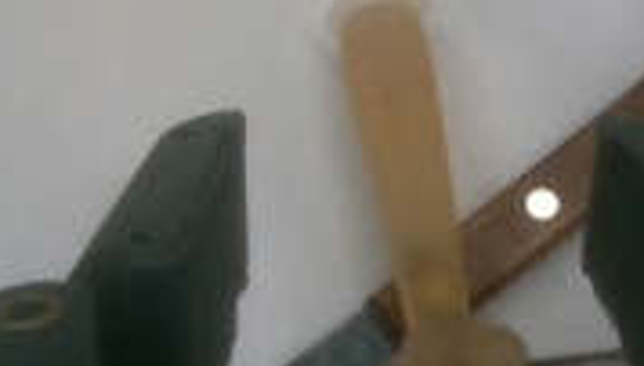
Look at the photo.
The distance from the camera to the translucent handle @ (403, 179) is 5.7in.
In this image, the depth of the surface at (262, 360) is roughly 6.1in.
From the viewpoint of this photo, the surface at (12, 193) is 6.7in away.
From the lens, the surface at (349, 201) is about 6.4in away.
The surface at (56, 1) has a depth from the camera of 7.2in.
Measured from the camera, the farther of the surface at (595, 19) and the surface at (175, 175) is the surface at (595, 19).
The z-distance from the camera to the surface at (591, 38) is 6.6in.
Measured point to point, the translucent handle @ (403, 179) and the surface at (349, 201) are 0.8in apart.
